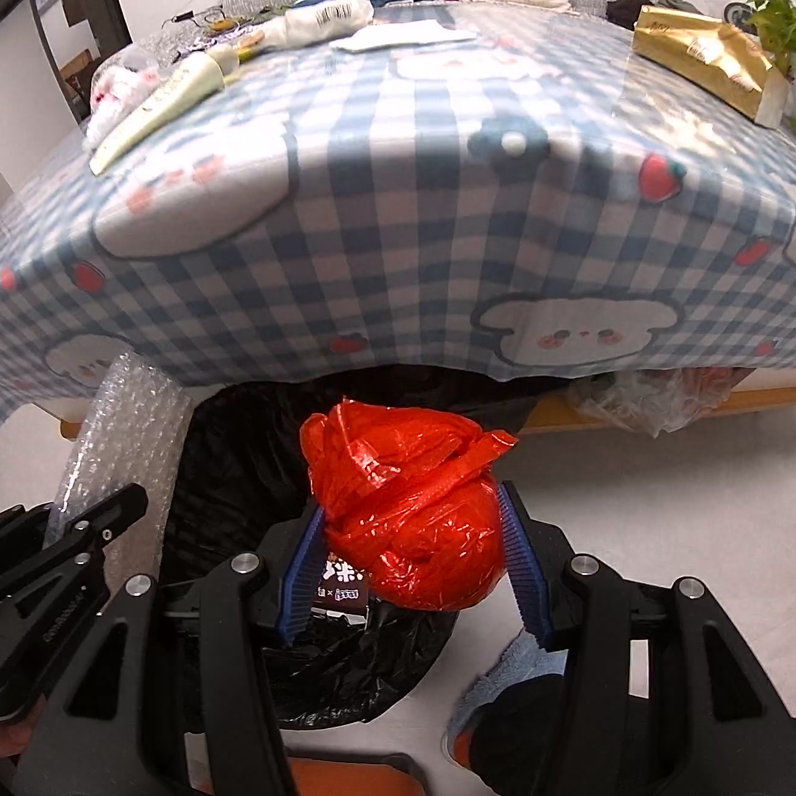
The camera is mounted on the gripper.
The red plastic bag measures 53 millimeters across.
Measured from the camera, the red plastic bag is 98 millimeters away.
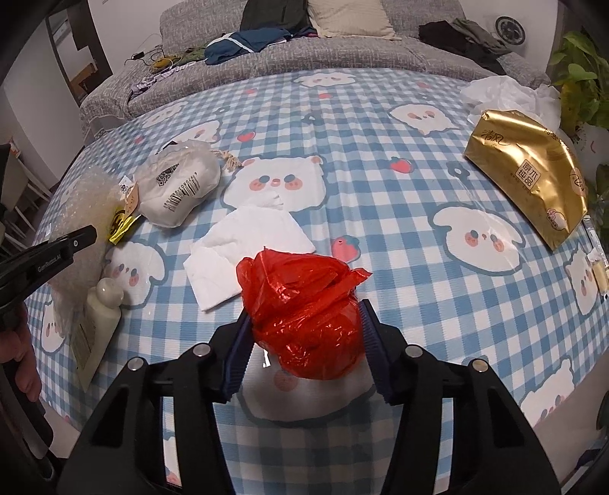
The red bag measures 51 millimeters across.
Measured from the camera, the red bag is 92 millimeters away.
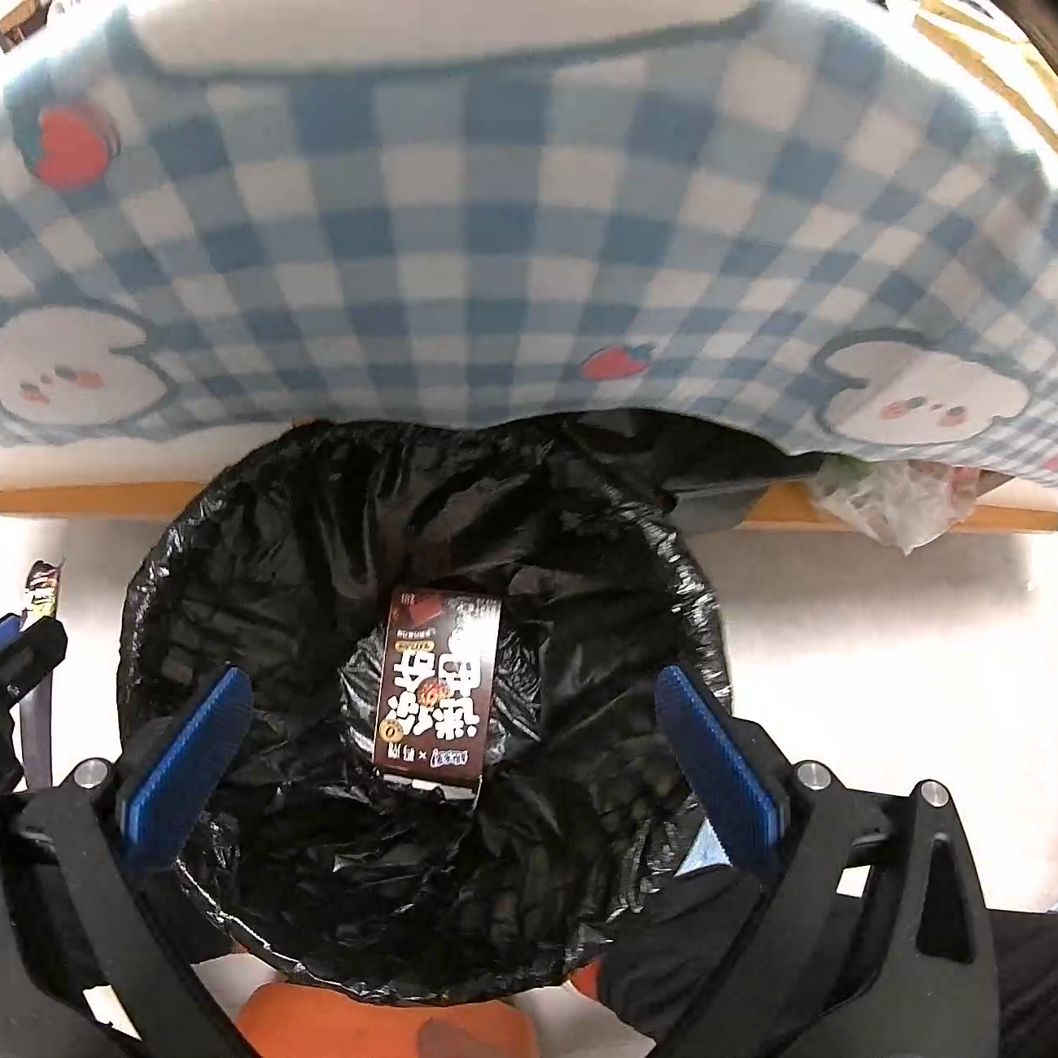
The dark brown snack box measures 90 millimeters across.
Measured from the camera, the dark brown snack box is 394 millimeters away.
